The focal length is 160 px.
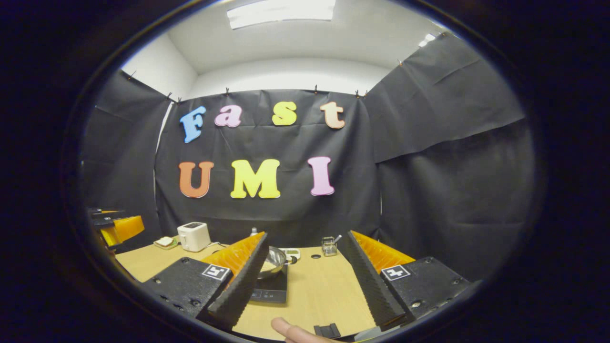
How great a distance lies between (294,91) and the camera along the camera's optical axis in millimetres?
1234

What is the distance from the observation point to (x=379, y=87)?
3.122ft

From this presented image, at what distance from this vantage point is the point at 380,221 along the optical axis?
3.307 ft

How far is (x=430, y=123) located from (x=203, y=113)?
1.709 metres

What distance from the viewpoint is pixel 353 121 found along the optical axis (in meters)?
1.175

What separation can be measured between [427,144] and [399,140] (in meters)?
0.247

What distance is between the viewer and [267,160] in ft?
3.636

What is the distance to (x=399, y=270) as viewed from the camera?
64 millimetres

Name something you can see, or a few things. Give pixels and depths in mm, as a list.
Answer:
- pot [273,259]: 549 mm
- cooktop [270,288]: 383 mm

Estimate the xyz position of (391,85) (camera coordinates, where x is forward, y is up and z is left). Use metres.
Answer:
(0.806, 0.749, -0.627)

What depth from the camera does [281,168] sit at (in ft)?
3.634

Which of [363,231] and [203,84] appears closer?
[363,231]

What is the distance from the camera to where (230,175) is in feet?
3.420

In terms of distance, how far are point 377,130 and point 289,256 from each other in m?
1.164

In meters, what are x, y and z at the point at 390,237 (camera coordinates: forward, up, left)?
(0.867, -0.487, -0.590)

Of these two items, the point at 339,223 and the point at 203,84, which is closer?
the point at 339,223

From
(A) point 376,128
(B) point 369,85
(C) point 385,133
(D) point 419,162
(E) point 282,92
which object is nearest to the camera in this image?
(D) point 419,162

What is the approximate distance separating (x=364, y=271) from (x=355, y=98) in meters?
1.548
